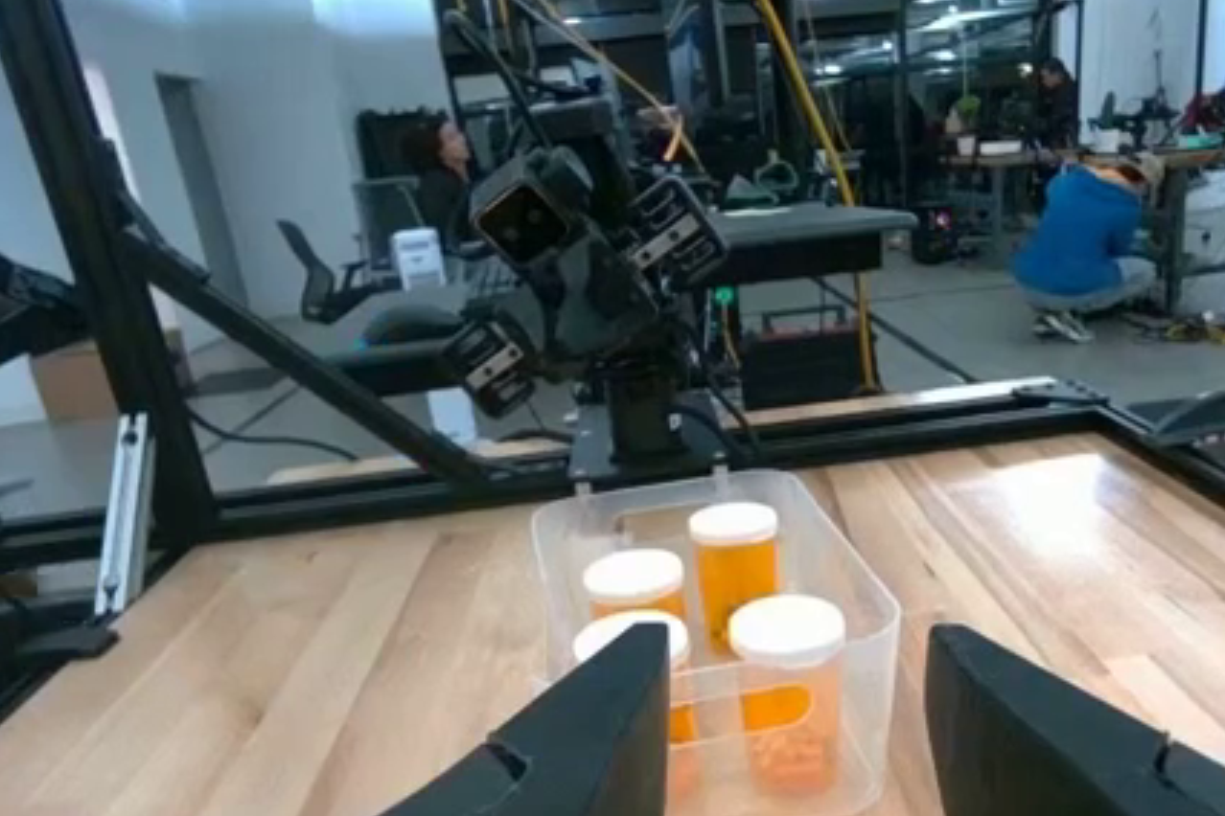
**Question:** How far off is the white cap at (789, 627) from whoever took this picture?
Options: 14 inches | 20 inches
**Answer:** 14 inches

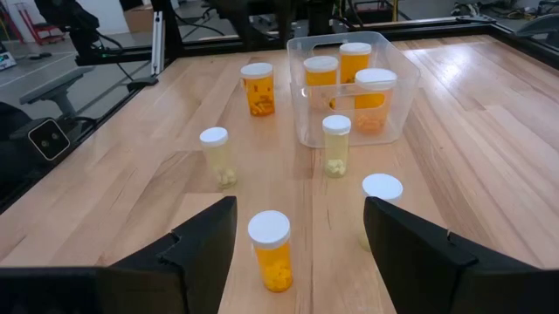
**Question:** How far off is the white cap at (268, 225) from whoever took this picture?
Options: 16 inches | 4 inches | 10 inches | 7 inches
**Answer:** 7 inches

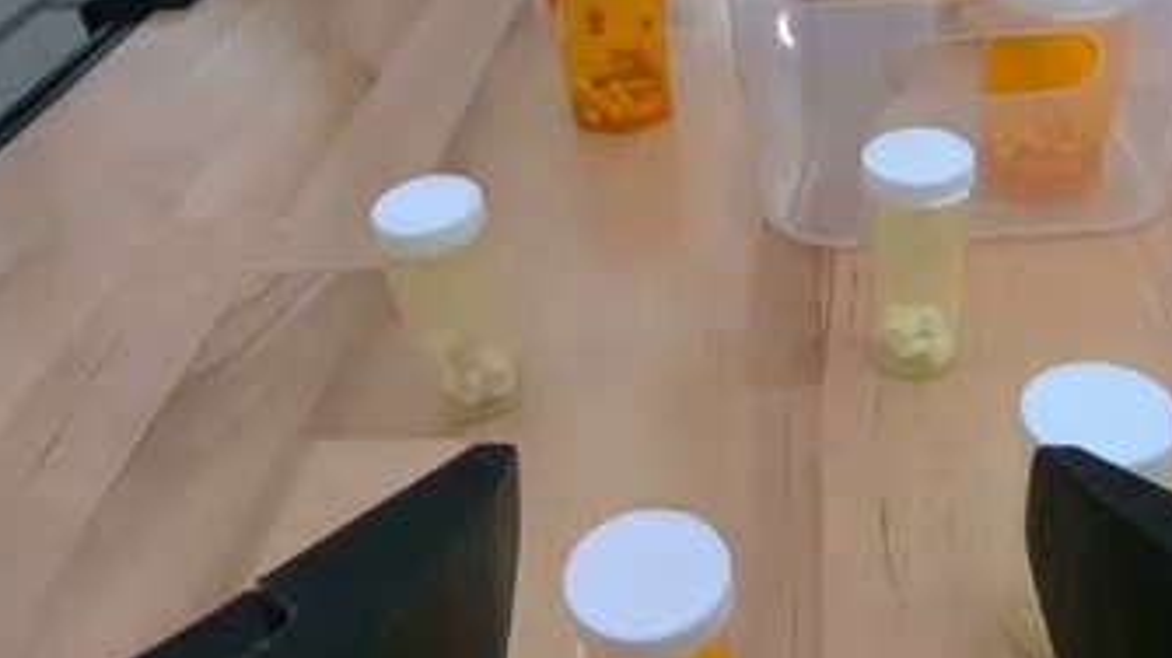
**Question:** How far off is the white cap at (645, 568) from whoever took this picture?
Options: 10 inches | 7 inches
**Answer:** 7 inches

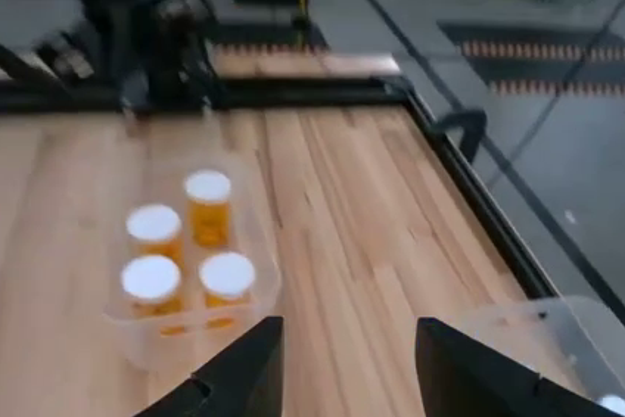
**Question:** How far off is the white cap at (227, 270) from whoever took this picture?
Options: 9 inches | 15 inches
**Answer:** 15 inches

